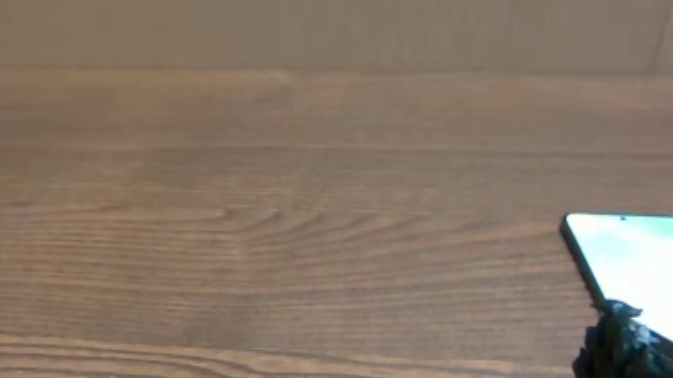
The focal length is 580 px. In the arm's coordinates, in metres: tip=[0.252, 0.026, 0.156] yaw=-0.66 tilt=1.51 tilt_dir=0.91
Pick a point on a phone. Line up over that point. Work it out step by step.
Phone: at (649, 265)
Going straight down, the gripper lands: below the image
Gap right in the image: about 0.214 m
Gap up in the image: about 0.185 m
Image right, in the arm's axes = (cos(yaw), sin(yaw)) = (cos(-0.66), sin(-0.66)) = (0.790, -0.613)
Image up, in the arm's axes = (-sin(yaw), cos(yaw)) = (0.613, 0.790)
Move = gap right * image right + gap up * image up = 0.214 * (0.790, -0.613) + 0.185 * (0.613, 0.790) = (0.282, 0.015) m
Goal = tip + move = (0.252, 0.026) + (0.282, 0.015) = (0.534, 0.041) m
Distance to move = sqrt(0.282^2 + 0.015^2) = 0.282 m
Lined up before the move (within 0.02 m)? 0.282 >= 0.02, so no
